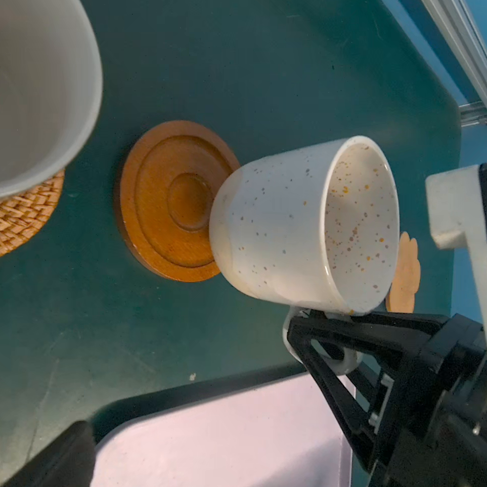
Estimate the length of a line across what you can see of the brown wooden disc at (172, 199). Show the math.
Real span ~ 10.2 cm
Opposite edges: (158, 274), (188, 121)
Span in the image = sqrt((188 - 158)**2 + (274 - 121)**2) = 156 px
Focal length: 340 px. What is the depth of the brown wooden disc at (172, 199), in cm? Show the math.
Depth = focal length * real span / span in the image = 340 * 10.2 / 156 = 22.2 cm
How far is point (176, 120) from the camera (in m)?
0.23
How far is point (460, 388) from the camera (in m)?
0.13
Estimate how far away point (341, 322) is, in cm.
17.4
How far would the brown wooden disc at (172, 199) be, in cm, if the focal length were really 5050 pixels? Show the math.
Depth = focal length * real span / span in the image = 5050 * 10.2 / 156 = 330.2 cm
